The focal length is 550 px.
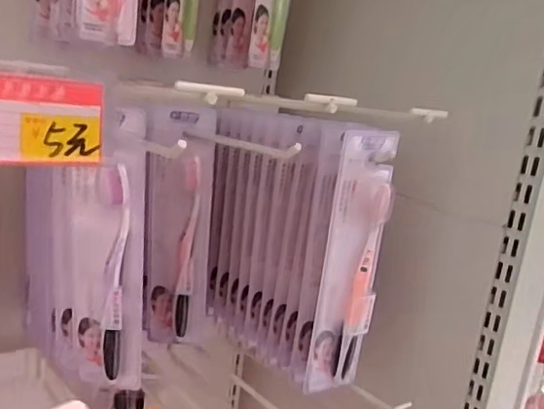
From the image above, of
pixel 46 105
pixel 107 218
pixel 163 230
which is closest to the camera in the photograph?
pixel 46 105

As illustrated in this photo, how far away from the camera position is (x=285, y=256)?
0.506 m

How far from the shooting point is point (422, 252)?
61.6cm

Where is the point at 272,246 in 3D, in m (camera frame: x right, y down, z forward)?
(0.001, 0.040, 0.522)

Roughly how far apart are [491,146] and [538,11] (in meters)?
0.125

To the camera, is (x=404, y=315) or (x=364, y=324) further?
(x=404, y=315)

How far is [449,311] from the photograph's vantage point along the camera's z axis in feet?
1.900

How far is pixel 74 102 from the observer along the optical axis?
0.838 feet

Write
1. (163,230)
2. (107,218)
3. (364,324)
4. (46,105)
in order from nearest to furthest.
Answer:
(46,105), (107,218), (364,324), (163,230)

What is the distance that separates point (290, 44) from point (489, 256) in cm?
36.9

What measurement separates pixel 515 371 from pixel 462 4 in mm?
395

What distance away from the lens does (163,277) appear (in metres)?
0.543

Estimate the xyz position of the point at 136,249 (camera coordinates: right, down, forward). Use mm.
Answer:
(-107, 36, 439)

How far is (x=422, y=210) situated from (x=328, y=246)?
20.7 cm

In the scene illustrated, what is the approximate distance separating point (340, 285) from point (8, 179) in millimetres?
307

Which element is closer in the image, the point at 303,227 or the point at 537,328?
the point at 303,227

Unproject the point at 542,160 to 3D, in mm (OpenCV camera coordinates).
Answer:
(242, -39, 488)

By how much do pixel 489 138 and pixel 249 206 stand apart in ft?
0.807

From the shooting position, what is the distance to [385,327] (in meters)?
0.658

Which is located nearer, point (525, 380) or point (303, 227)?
point (303, 227)

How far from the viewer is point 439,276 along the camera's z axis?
23.39 inches

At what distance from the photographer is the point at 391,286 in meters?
0.651

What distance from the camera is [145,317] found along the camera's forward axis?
0.566m
